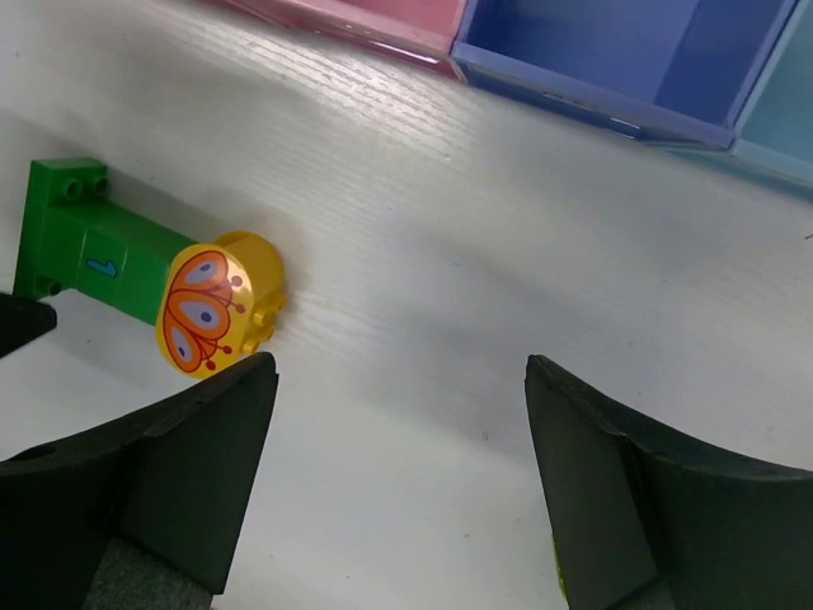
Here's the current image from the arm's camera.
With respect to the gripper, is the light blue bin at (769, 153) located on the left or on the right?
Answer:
right
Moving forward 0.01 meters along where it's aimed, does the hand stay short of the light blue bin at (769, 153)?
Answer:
Yes.
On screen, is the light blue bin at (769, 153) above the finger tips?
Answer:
Yes.
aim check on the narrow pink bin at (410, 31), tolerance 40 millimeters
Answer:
No.
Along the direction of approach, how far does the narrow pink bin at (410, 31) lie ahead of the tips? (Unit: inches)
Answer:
2.0
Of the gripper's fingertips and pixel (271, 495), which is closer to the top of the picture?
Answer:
The gripper's fingertips.
